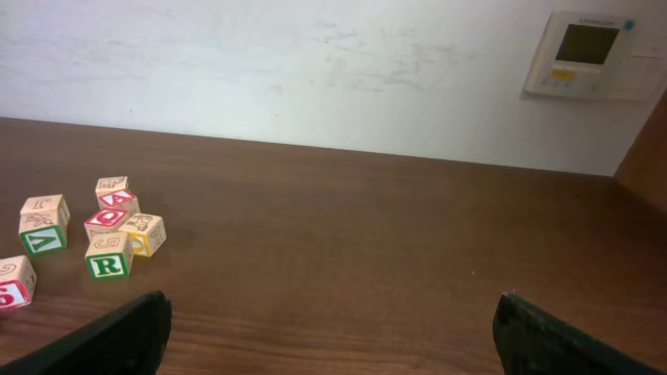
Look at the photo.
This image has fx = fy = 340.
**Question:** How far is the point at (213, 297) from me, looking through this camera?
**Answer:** Approximately 30.8 centimeters

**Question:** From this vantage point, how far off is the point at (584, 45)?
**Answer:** Approximately 54.7 centimeters

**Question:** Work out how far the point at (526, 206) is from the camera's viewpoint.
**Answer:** Approximately 51.8 centimeters

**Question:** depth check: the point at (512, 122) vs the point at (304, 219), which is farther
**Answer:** The point at (512, 122)

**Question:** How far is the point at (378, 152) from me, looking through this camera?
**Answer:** Approximately 64.5 centimeters

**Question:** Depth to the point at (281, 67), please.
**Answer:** Approximately 57.1 centimeters

